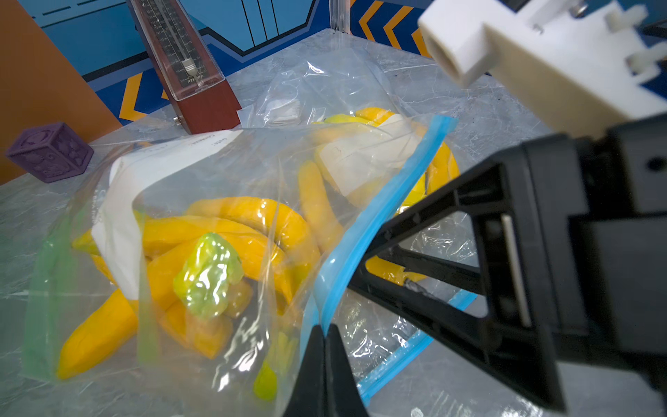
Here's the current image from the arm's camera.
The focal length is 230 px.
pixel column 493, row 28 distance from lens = 8.9cm.
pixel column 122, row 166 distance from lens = 15.4cm.
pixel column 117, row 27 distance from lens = 38.5cm.
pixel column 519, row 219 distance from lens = 6.8cm.
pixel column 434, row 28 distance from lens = 10.0cm.
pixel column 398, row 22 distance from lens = 55.9cm.
